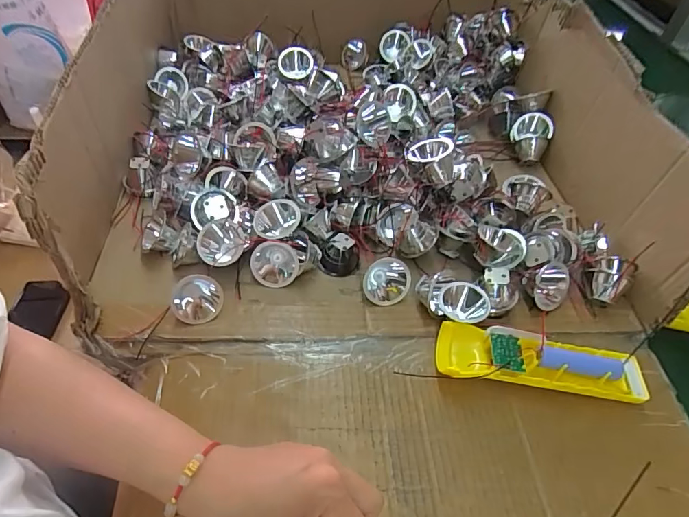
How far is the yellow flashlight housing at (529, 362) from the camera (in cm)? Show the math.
Opposite edges: (433, 350), (645, 381)
Real span ≈ 18.0 cm
Span in pixels = √((645 − 433)² + (381 − 350)²) = 214 px
Focal length ≈ 450 px
Distance from the camera = focal length × real span / span in pixels = 450 × 18.0 / 214 = 37.9 cm
